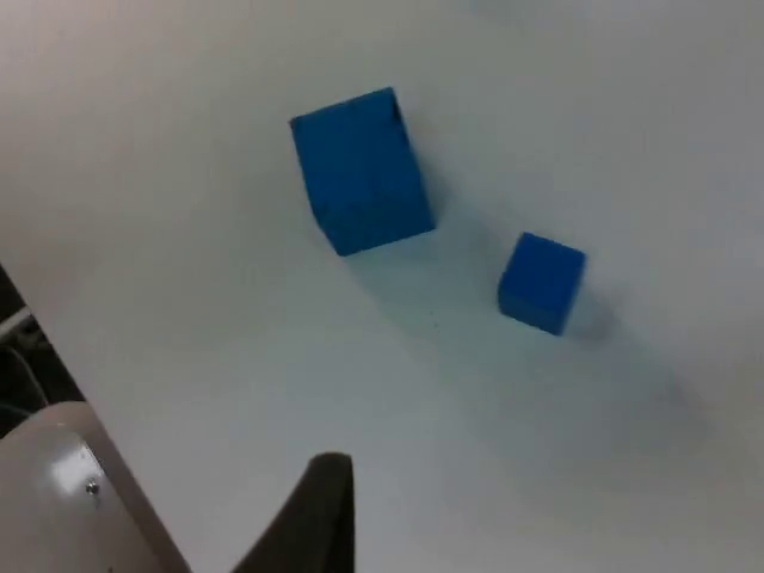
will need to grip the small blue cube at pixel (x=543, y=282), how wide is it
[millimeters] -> 32 mm.
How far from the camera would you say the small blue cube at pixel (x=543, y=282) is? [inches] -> 12.0 in.
